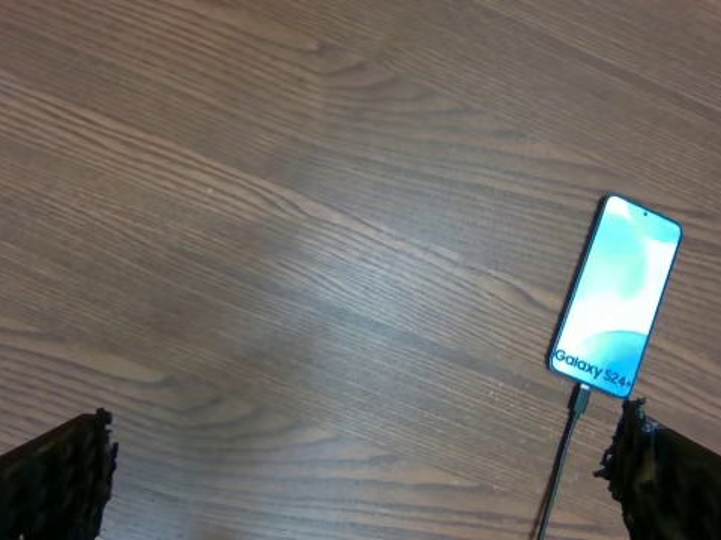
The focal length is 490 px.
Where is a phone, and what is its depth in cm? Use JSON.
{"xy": [615, 297], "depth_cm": 39.9}
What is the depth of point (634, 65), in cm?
42.7
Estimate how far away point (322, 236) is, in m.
0.38
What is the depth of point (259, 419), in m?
0.36
